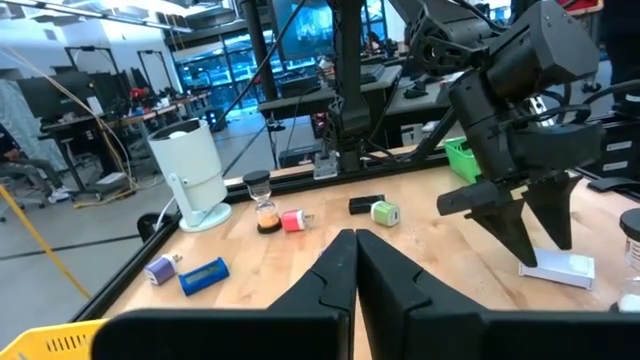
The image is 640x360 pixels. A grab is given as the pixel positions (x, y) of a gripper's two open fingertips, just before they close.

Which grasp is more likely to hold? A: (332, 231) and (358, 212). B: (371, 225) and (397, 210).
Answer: B

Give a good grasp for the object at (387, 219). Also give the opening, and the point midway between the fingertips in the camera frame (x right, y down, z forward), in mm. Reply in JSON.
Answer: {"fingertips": [[360, 216], [413, 218]], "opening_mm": 84, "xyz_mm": [98, 53, 501]}

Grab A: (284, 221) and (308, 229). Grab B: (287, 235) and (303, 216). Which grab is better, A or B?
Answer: B

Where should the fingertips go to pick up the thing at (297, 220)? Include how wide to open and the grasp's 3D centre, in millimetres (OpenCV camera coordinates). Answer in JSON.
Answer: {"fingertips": [[282, 233], [306, 217]], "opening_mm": 57, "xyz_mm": [-45, 69, 536]}

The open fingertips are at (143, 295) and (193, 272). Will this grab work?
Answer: No

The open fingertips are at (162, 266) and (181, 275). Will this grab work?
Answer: Yes

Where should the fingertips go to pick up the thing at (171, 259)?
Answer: [[142, 283], [190, 263]]

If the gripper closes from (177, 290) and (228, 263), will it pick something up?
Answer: Yes

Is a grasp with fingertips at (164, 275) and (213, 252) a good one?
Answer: No

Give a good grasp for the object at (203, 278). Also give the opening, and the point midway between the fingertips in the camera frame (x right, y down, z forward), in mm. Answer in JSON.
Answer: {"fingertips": [[174, 296], [230, 262]], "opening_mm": 84, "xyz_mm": [-164, 132, 449]}

